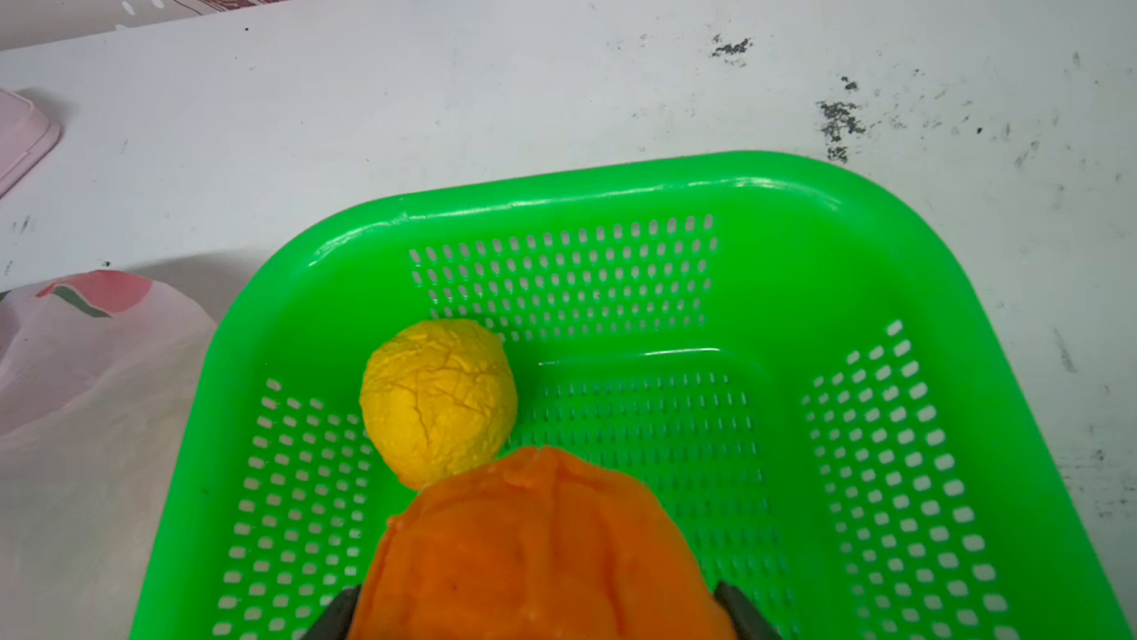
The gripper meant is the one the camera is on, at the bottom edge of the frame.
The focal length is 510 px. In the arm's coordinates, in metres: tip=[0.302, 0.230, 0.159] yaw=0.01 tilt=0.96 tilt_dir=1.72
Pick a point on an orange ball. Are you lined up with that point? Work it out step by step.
Orange ball: pixel (539, 623)
Spot straight below the gripper: (535, 612)
Gap right in the image ≈ 0.006 m
Gap up in the image ≈ -0.001 m
Image right, in the arm's axes = (cos(yaw), sin(yaw)) = (cos(0.01), sin(0.01)) = (1.000, 0.010)
Image up, in the arm's axes = (-sin(yaw), cos(yaw)) = (-0.010, 1.000)
Move = gap right × image right + gap up × image up = 0.006 × (1.000, 0.010) + (-0.001) × (-0.010, 1.000) = (0.006, -0.001) m
New position = tip + move = (0.302, 0.230) + (0.006, -0.001) = (0.308, 0.229) m
Distance to move = √(0.006² + (-0.001)²) = 0.006 m
Lined up (within 0.02 m)? 0.006 < 0.02, so yes
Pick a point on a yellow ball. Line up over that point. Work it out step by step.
Yellow ball: pixel (438, 403)
Spot straight below the gripper: (535, 612)
Gap right in the image ≈ -0.054 m
Gap up in the image ≈ 0.068 m
Image right, in the arm's axes = (cos(yaw), sin(yaw)) = (cos(0.01), sin(0.01)) = (1.000, 0.010)
Image up, in the arm's axes = (-sin(yaw), cos(yaw)) = (-0.010, 1.000)
Move = gap right × image right + gap up × image up = -0.054 × (1.000, 0.010) + 0.068 × (-0.010, 1.000) = (-0.055, 0.067) m
New position = tip + move = (0.302, 0.230) + (-0.055, 0.067) = (0.247, 0.297) m
Distance to move = √((-0.055)² + 0.067²) = 0.087 m
Lined up to begin with (within 0.02 m)? 0.087 ≥ 0.02, so no
